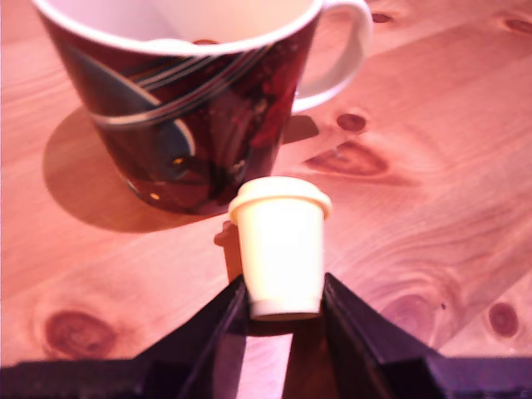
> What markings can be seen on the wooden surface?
The wood has dark, reddish-brown knots and visible grain lines.
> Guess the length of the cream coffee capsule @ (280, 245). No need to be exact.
Approximately 0.04 metres.
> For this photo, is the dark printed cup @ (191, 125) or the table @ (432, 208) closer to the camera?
The dark printed cup.
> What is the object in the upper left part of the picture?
A mug
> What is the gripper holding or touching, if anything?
A small cream, cup-shaped object
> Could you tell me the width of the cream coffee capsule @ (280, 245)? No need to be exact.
Approximately 0.03 metres.
